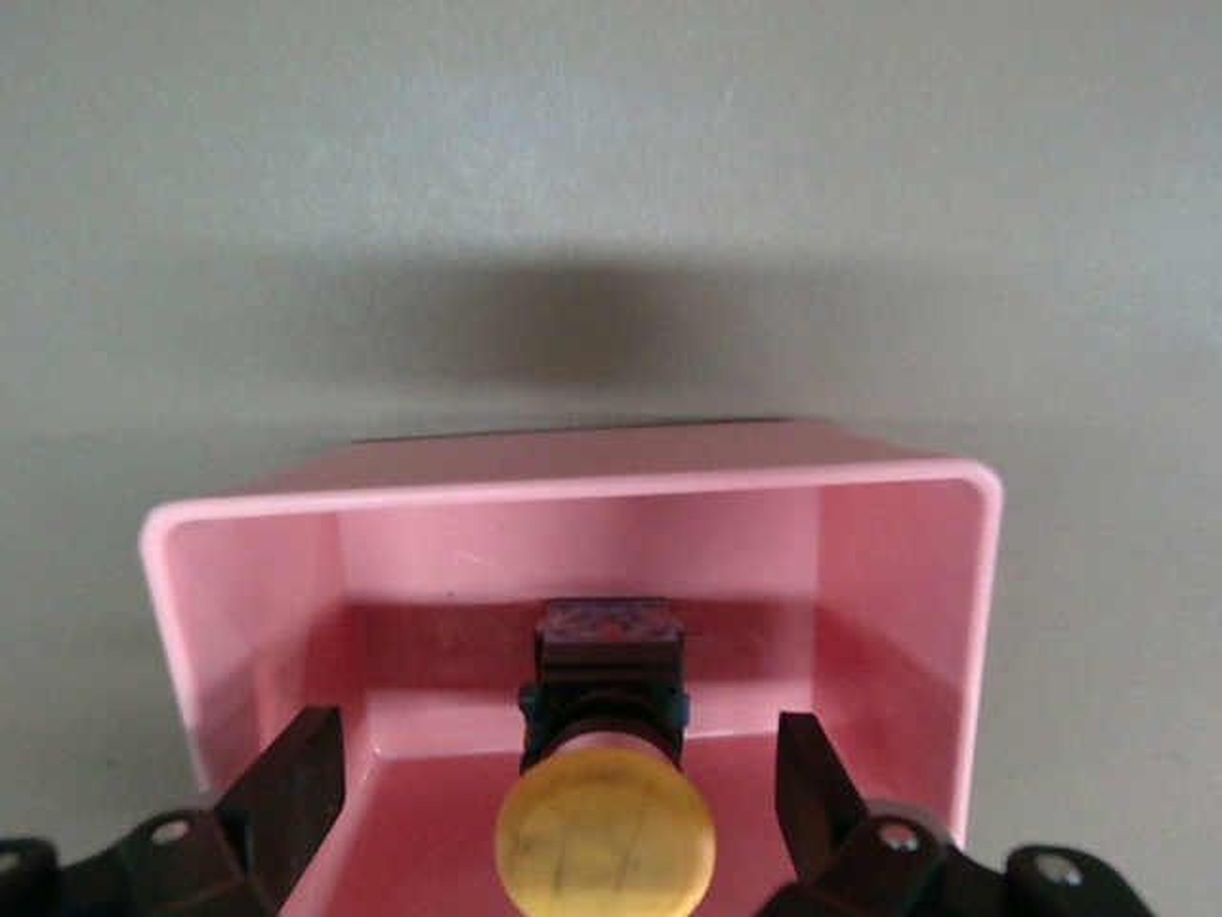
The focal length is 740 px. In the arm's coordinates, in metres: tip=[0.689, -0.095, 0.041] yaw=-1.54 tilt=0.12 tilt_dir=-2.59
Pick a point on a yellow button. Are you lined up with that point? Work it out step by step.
Yellow button: at (606, 812)
Spot straight below the gripper: (567, 730)
Error right in the picture ≈ 0.006 m
Error up in the picture ≈ 0.010 m, after correcting for the viewing angle (in raw pixels, the point is below the landing spot)
Picture right, in the arm's axes = (cos(yaw), sin(yaw)) = (cos(-1.54), sin(-1.54)) = (0.031, -1.000)
Picture up, in the arm's axes = (-sin(yaw), cos(yaw)) = (1.000, 0.031)
Move = error right * picture right + error up * picture up = 0.006 * (0.031, -1.000) + 0.010 * (1.000, 0.031) = (0.010, -0.006) m
Goal = tip + move = (0.689, -0.095) + (0.010, -0.006) = (0.699, -0.101) m
Distance to move = sqrt(0.010^2 + (-0.006)^2) = 0.012 m
Lined up (within 0.02 m)? 0.012 < 0.02, so yes
